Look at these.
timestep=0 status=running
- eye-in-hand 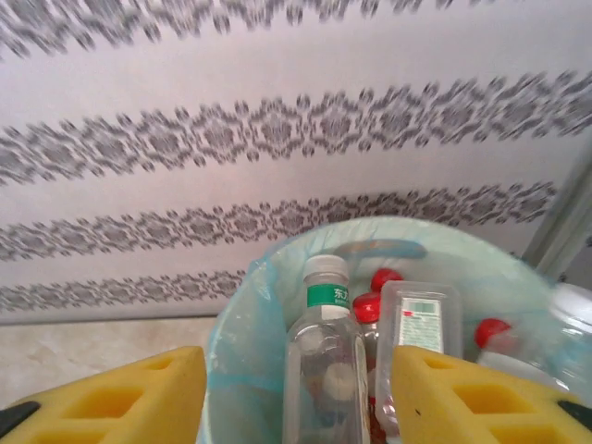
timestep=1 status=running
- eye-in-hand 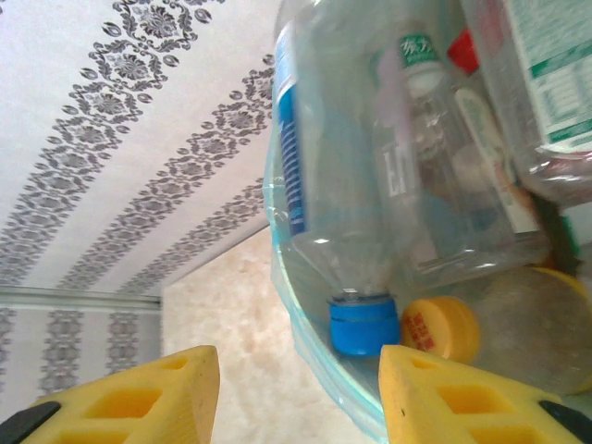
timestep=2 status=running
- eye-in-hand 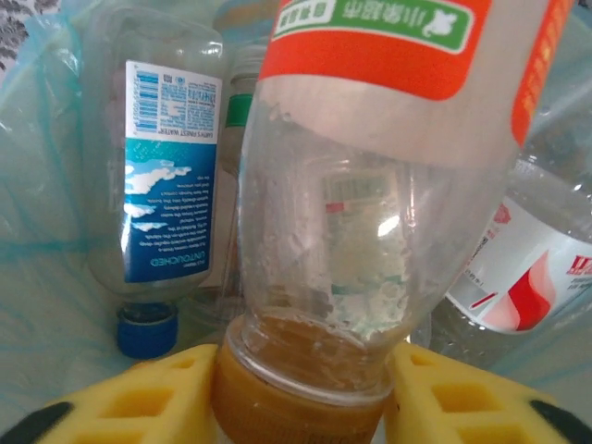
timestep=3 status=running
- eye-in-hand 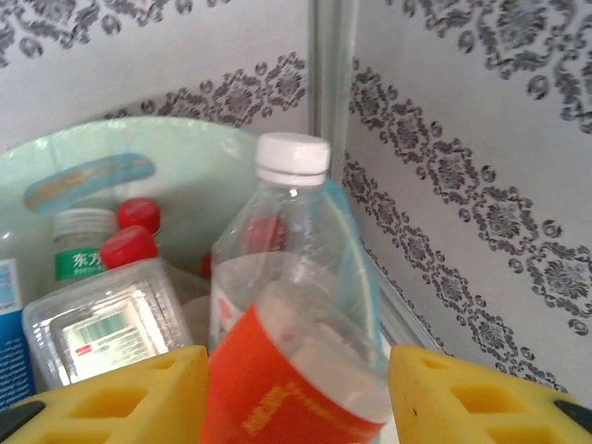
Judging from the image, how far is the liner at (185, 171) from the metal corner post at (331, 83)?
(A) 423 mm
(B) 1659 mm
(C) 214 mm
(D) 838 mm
C

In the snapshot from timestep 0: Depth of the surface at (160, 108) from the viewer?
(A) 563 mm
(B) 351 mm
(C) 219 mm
B

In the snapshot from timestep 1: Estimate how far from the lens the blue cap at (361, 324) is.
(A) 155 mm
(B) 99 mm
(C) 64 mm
A

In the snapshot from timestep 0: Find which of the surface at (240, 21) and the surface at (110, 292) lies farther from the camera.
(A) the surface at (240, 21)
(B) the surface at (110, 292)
B

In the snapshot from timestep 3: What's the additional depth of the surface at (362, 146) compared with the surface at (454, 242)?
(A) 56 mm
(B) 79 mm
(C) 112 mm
B

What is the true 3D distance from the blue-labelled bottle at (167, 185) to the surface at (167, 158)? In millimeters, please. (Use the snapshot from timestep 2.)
11 mm

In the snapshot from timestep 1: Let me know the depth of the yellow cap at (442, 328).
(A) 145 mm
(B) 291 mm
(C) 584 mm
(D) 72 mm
A

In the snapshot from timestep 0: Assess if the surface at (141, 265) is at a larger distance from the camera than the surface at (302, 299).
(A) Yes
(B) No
A

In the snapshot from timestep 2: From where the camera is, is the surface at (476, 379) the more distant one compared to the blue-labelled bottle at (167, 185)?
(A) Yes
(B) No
B

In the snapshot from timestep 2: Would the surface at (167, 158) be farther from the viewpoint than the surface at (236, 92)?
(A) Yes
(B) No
B

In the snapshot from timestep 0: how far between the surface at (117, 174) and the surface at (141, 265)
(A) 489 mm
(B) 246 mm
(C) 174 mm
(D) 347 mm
C

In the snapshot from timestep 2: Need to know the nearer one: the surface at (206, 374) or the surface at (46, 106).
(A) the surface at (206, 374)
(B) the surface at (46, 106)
A

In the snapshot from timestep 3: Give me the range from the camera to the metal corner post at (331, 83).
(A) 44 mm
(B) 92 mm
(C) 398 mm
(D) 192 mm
C

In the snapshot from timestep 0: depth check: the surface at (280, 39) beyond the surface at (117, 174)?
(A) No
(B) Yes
A

